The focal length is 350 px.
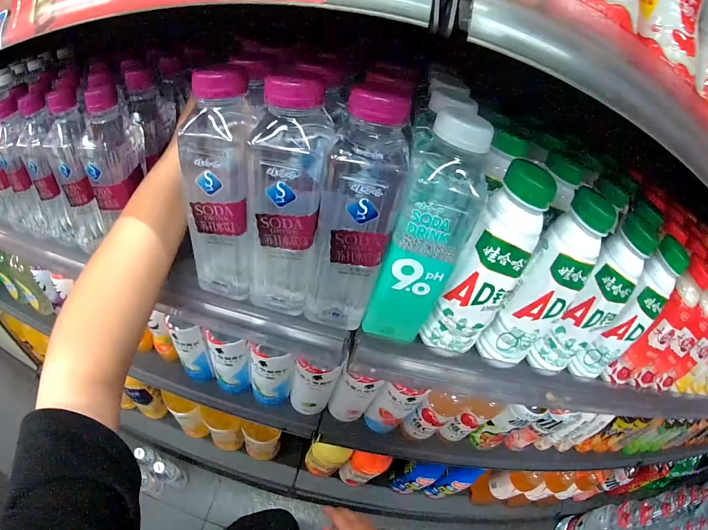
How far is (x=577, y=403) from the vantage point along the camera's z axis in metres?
0.336

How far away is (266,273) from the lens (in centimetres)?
31.7

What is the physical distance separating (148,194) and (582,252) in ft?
1.176

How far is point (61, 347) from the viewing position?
0.190 meters

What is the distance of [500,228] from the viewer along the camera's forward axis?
0.763 ft

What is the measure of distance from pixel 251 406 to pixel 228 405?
46 millimetres

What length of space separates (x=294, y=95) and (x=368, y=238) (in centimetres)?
11.3

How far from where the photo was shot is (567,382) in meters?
0.345

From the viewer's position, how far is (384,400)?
489mm

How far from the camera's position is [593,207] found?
215 millimetres

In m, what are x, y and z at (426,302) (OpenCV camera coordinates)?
(0.063, 0.031, 0.292)

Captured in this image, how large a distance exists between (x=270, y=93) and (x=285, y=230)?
10.2 cm

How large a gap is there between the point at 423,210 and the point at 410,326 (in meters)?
0.129

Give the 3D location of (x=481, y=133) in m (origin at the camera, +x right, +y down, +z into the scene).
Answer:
(0.084, -0.082, 0.200)

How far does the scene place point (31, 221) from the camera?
0.992 feet

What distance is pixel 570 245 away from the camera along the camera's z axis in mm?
232

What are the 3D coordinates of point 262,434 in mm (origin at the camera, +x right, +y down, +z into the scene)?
(-174, 347, 628)

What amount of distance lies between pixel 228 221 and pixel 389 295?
0.145 m
